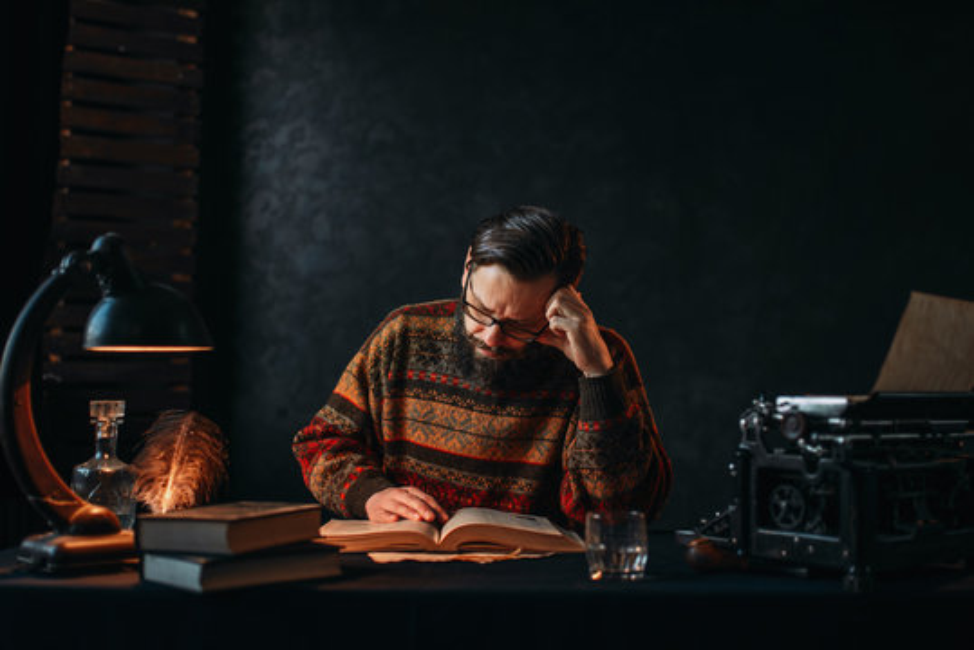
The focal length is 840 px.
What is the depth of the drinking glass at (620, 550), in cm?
131.9
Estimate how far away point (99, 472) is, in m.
1.569
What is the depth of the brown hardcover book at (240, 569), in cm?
124.1
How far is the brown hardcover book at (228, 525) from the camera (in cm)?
124.5
